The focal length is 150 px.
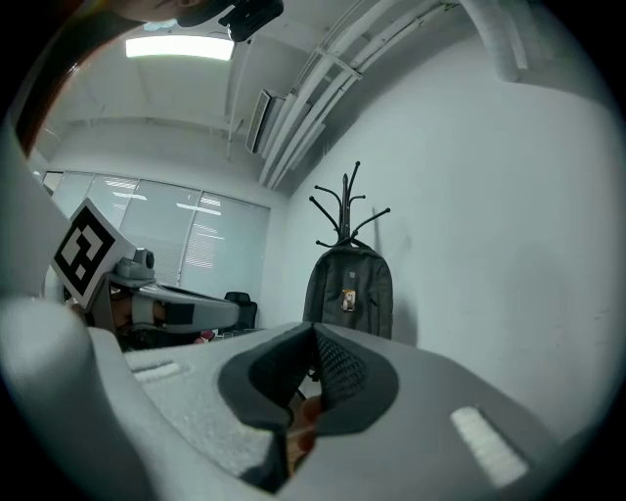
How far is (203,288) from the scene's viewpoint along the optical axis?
5.329 feet

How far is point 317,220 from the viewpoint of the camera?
1.474 metres

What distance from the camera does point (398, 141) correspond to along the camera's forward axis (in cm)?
74.4

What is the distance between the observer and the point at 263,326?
6.225 ft

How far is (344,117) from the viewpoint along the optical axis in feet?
4.563

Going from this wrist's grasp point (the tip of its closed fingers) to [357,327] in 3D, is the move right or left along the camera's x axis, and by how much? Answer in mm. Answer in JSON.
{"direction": "right", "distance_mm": 151}

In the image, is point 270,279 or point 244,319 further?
point 270,279

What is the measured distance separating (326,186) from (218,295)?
6.201ft

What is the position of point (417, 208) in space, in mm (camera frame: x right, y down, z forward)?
(495, -199, 619)

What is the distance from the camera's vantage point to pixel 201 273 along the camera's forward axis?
5.390 feet

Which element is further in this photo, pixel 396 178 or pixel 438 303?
pixel 396 178

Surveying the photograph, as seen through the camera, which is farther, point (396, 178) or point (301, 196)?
point (301, 196)

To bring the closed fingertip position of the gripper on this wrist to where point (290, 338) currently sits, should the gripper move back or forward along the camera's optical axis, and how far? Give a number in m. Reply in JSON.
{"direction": "back", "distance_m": 0.024}

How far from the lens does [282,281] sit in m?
2.027

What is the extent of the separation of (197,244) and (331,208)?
180.1cm

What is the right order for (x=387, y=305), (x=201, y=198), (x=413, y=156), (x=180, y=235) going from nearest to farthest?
(x=387, y=305)
(x=413, y=156)
(x=180, y=235)
(x=201, y=198)

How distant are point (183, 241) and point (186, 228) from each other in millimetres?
183

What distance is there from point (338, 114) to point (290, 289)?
7.581ft

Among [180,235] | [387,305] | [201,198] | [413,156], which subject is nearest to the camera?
[387,305]

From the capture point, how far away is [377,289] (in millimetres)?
500

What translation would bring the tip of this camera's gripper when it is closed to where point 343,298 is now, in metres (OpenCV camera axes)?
(0.105, 0.114, 0.376)

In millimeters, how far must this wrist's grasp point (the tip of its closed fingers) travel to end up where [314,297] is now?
388

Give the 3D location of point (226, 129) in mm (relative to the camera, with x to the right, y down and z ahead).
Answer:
(-1405, -1913, 1750)

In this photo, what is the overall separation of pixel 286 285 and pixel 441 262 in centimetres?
168.4

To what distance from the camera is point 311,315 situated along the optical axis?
1.516 ft

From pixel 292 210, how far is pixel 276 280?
1.088 m

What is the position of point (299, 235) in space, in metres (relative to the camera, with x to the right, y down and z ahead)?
(-0.185, -0.179, 1.799)
